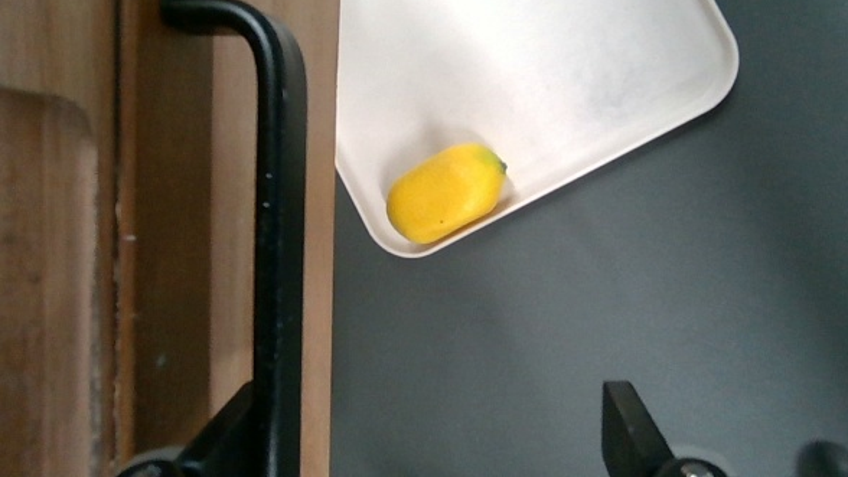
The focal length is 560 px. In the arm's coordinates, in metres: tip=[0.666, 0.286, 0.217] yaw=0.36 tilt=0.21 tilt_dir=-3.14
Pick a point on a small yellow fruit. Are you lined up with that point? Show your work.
Small yellow fruit: at (444, 193)
Where the gripper would land: (521, 258)
Gap right in the image ≈ -0.042 m
Gap up in the image ≈ 0.048 m
Image right, in the arm's axes = (cos(yaw), sin(yaw)) = (cos(0.36), sin(0.36)) = (0.936, 0.352)
Image up, in the arm's axes = (-sin(yaw), cos(yaw)) = (-0.352, 0.936)
Move = gap right × image right + gap up × image up = -0.042 × (0.936, 0.352) + 0.048 × (-0.352, 0.936) = (-0.056, 0.030) m
Goal = tip + move = (0.666, 0.286) + (-0.056, 0.030) = (0.610, 0.316) m
Length of the move = √((-0.056)² + 0.030²) = 0.064 m
Lined up (within 0.02 m)? 0.064 ≥ 0.02, so no
